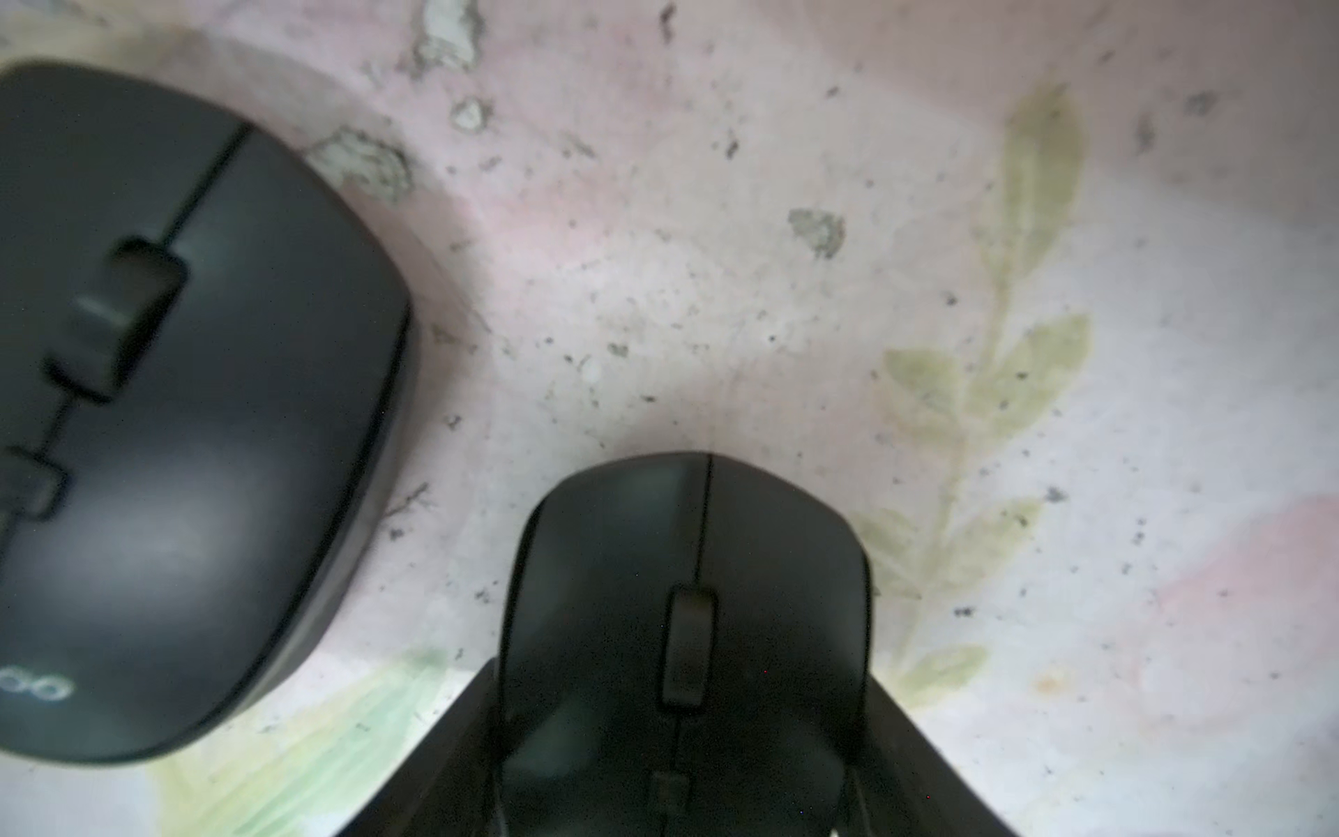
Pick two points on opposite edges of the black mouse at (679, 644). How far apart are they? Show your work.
True size ≈ 5.6 cm
Endpoints: (501, 644), (869, 644)
Size in the image = 869 - 501 = 368 px
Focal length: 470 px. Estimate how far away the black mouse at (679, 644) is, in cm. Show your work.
Distance = focal length × true size / size in the image = 470 × 5.6 / 368 = 7.2 cm
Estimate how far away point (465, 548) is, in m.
0.090
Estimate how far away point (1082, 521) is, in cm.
9.4
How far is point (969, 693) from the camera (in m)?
0.109
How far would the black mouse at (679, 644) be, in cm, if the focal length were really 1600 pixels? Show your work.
Distance = focal length × true size / size in the image = 1600 × 5.6 / 368 = 24.3 cm
